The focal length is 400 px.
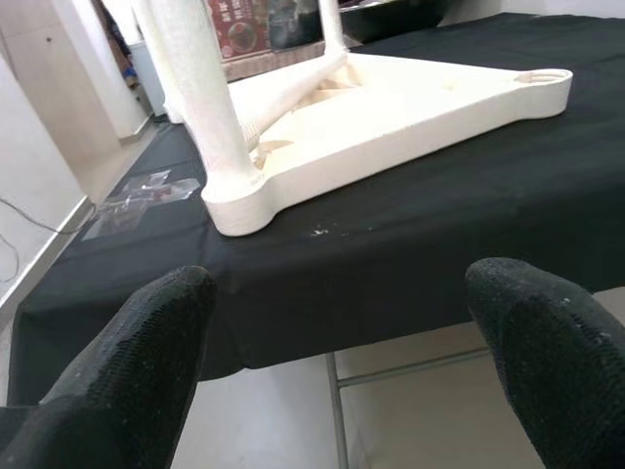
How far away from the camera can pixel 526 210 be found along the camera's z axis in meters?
0.28

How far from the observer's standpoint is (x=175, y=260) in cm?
30.8

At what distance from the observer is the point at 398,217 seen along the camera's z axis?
301 mm

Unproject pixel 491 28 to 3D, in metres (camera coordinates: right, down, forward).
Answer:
(0.382, -0.445, 0.843)

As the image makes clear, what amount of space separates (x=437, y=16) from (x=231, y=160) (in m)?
0.92

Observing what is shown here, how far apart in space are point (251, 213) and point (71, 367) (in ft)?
0.80

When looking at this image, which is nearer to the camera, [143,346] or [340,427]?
[143,346]

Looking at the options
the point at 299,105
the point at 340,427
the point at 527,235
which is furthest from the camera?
the point at 340,427

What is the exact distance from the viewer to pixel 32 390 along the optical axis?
0.29 meters

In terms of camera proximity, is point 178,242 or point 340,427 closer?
point 178,242

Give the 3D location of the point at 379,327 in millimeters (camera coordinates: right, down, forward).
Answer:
(50, 71, 303)

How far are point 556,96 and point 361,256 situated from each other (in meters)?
0.26

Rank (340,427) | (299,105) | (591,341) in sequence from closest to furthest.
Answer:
(591,341)
(299,105)
(340,427)

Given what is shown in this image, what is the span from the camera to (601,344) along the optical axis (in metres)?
0.06

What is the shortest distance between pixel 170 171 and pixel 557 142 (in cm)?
41.8

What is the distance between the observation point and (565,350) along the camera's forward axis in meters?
0.07

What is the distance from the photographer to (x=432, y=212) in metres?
0.30

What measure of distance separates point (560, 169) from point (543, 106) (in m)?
0.10

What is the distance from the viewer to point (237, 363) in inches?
12.15

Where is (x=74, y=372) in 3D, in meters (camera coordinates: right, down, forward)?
(-0.037, 0.021, 0.061)

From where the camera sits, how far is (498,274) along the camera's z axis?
0.292 feet

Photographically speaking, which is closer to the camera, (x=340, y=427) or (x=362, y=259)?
(x=362, y=259)

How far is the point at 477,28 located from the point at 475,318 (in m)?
0.97
